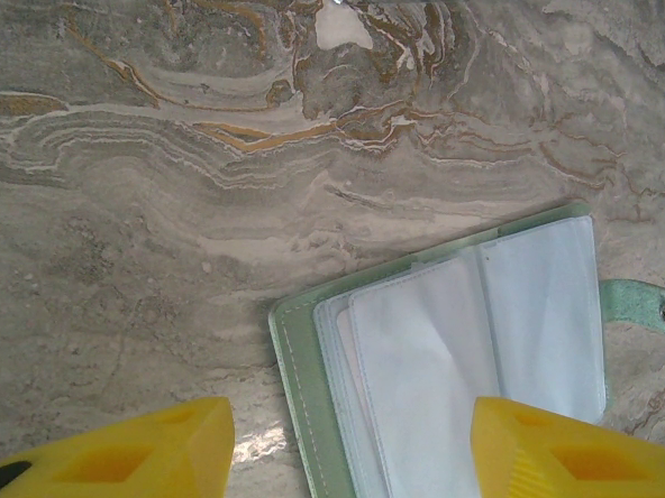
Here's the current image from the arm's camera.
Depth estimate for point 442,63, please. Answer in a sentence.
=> The camera is separated from point 442,63 by 16.6 cm.
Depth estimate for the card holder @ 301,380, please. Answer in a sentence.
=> The camera is separated from the card holder @ 301,380 by 13.6 cm.
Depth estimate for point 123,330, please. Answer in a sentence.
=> The camera is separated from point 123,330 by 11.4 cm.
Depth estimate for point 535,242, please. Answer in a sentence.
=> The camera is separated from point 535,242 by 18.0 cm.
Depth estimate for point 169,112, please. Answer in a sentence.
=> The camera is separated from point 169,112 by 12.0 cm.
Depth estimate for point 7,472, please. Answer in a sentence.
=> The camera is separated from point 7,472 by 6.2 cm.
